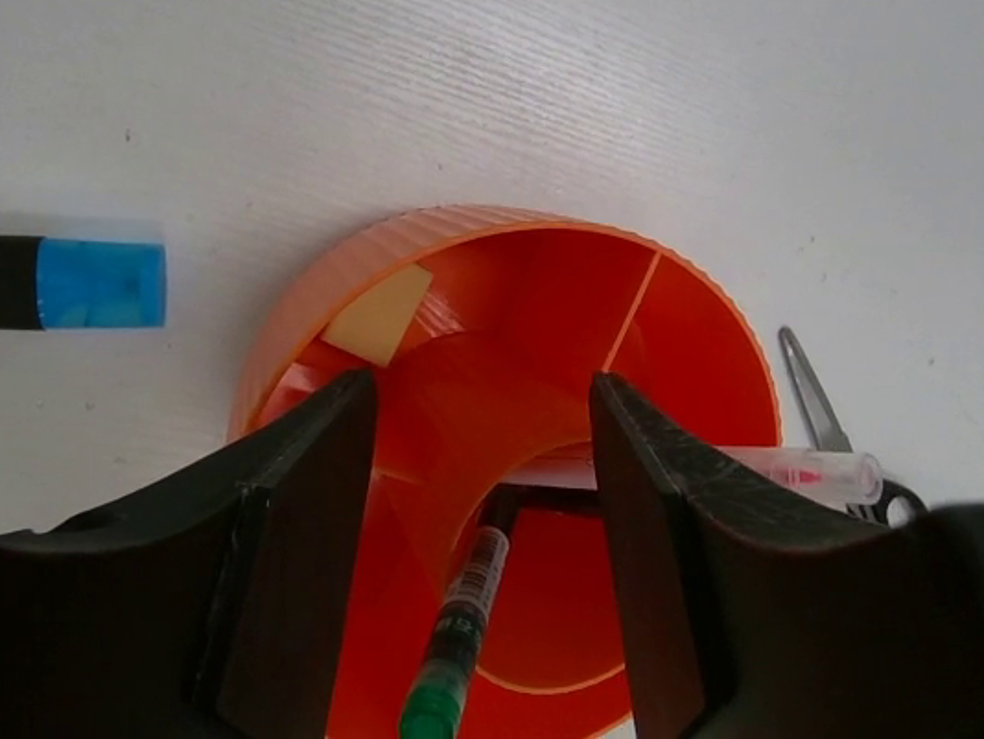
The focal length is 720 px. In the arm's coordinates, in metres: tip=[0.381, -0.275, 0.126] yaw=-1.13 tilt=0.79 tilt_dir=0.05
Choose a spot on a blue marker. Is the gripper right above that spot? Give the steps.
Blue marker: pixel (15, 282)
Spot straight below the gripper: (405, 323)
Offset right in the image ≈ -0.104 m
Offset up in the image ≈ 0.016 m
Image right, in the arm's axes = (cos(yaw), sin(yaw)) = (cos(-1.13), sin(-1.13)) = (0.427, -0.904)
Image up, in the arm's axes = (-sin(yaw), cos(yaw)) = (0.904, 0.427)
Move = offset right × image right + offset up × image up = -0.104 × (0.427, -0.904) + 0.016 × (0.904, 0.427) = (-0.030, 0.101) m
Target = tip + move = (0.381, -0.275) + (-0.030, 0.101) = (0.351, -0.174) m
Length of the move = √((-0.030)² + 0.101²) = 0.105 m
Lined up (within 0.02 m)? 0.105 ≥ 0.02, so no
